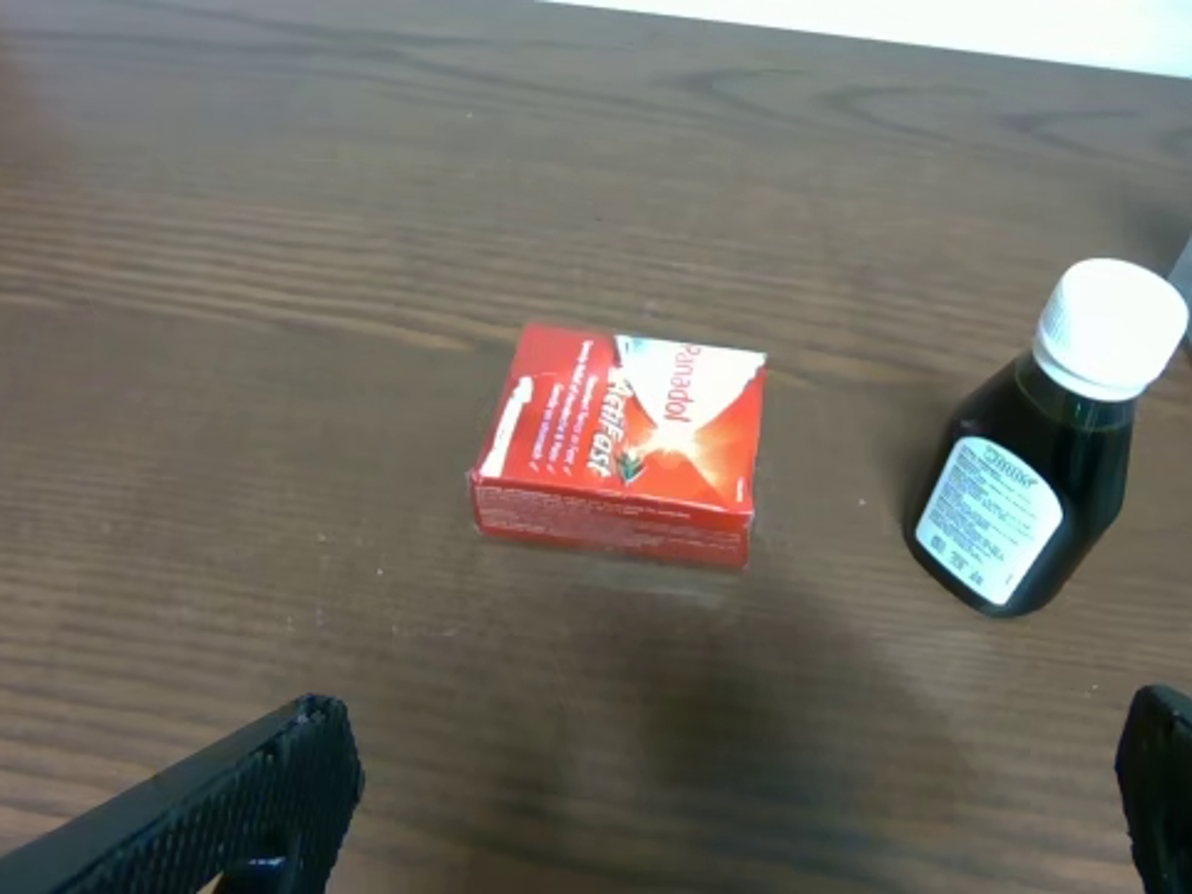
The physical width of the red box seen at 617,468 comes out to 3.1 in.
